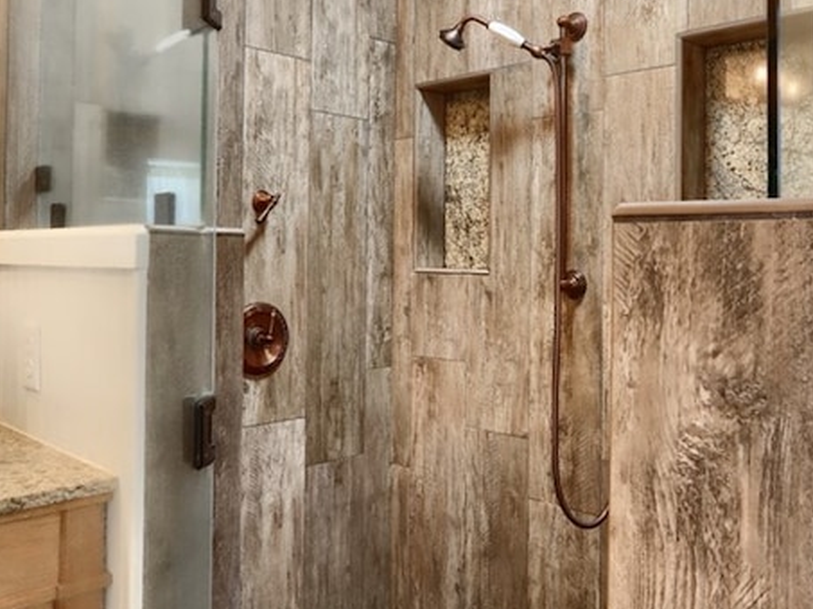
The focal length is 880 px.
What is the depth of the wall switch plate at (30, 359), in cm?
154.9
